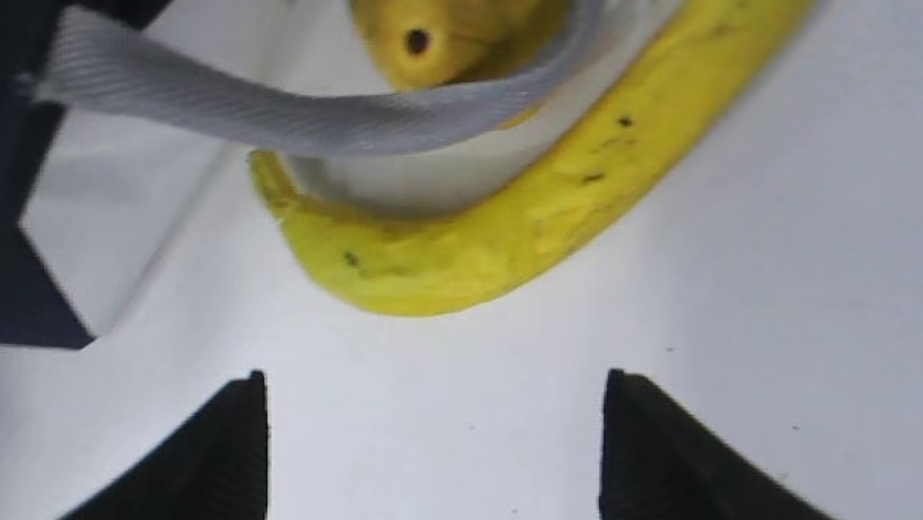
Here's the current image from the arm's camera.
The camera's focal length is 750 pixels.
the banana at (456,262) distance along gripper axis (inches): 5.6
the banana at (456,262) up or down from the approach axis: down
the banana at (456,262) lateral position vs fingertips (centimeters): right by 1.2
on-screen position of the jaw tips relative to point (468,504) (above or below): above
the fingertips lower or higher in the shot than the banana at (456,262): lower
